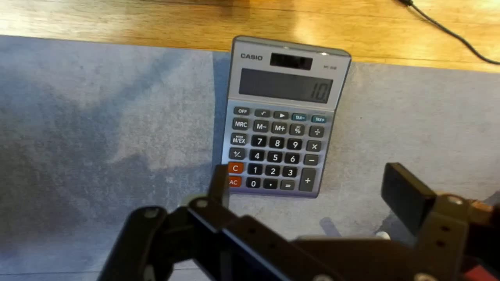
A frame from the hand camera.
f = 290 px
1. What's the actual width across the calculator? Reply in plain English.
The estimated width of the calculator is 0.100 m.
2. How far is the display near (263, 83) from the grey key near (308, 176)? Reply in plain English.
In the real scene, the display near (263, 83) and the grey key near (308, 176) are separated by 0.102 m, point to point.
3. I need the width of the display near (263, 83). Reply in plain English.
Width-wise, the display near (263, 83) comes in at 0.022 m.
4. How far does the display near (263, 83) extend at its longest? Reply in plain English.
The true length of the display near (263, 83), not its pixel size, is 0.081 m.
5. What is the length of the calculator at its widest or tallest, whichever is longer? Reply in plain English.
The longest visible dimension of the calculator is 0.144 m.
